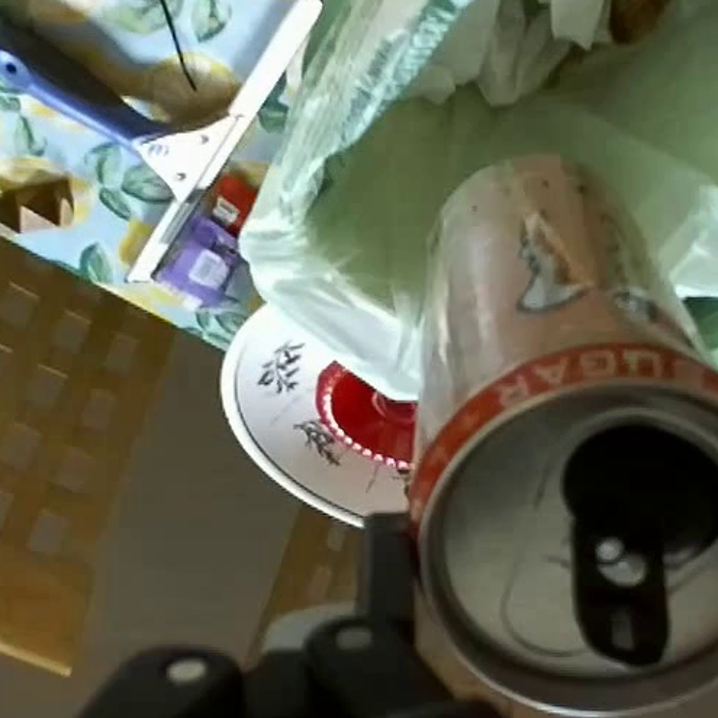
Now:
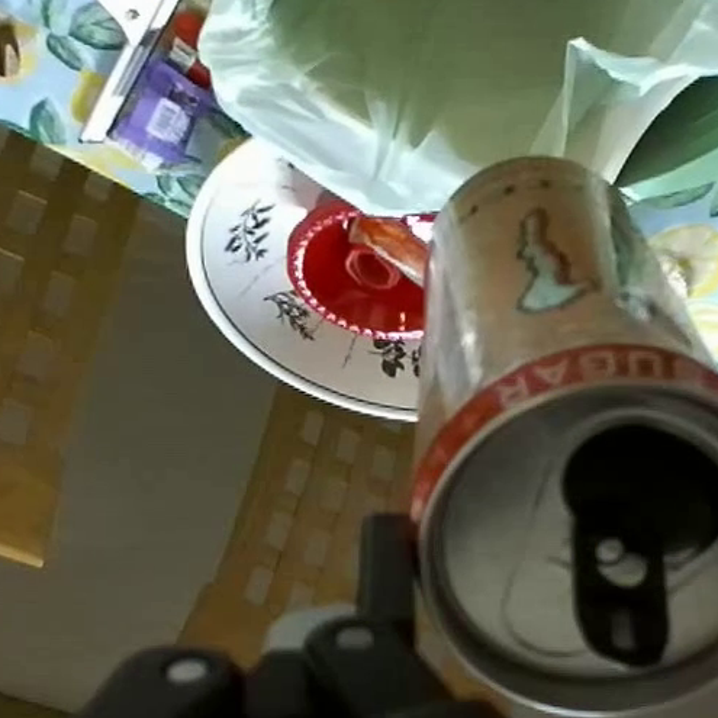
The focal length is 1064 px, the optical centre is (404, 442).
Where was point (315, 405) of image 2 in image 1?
[337, 524]
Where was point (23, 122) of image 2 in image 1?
[74, 263]
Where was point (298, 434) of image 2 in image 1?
[322, 543]
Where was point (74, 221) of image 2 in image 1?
[116, 340]
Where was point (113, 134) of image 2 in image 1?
[157, 276]
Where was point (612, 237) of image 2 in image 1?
moved
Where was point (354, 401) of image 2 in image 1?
hidden
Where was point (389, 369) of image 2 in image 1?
hidden
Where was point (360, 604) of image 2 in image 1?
on the gripper
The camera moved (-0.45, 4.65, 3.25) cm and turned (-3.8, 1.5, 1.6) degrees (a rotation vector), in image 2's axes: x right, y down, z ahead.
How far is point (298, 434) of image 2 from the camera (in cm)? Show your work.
In image 1: (322, 543)
Lens distortion: small
Corrected for the turn = (322, 543) rotated by (3.8, -1.5, -1.6) degrees = (296, 475)
Shift in y = 475 - 434 = 41 px
Pixels from centre = 475 - 442 = 33 px
Depth = (focal length * move down - pixels from centre * move ahead) / shift = (1064 * 4.65 - 33 * 3.25) / 41 = (4947.6 - 107.25) / 41 = 4840.35 / 41 = 118.1 cm
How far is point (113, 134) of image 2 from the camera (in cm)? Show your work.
In image 1: (157, 276)
Lens distortion: small
Corrected for the turn = (157, 276) rotated by (3.8, -1.5, -1.6) degrees = (119, 209)
Shift in y = 209 - 134 = 75 px
Pixels from centre = 209 - 442 = -233 px
Depth = (focal length * move down - pixels from centre * move ahead) / shift = (1064 * 4.65 - (-233) * 3.25) / 75 = (4947.6 - (-757.25)) / 75 = 5704.85 / 75 = 76.1 cm
